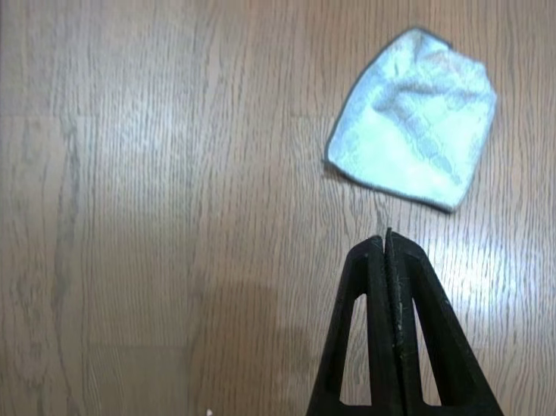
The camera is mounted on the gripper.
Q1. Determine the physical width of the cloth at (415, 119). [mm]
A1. I'd say 176 millimetres.

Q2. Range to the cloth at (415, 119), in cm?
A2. Roughly 59.2 centimetres from the viewpoint.

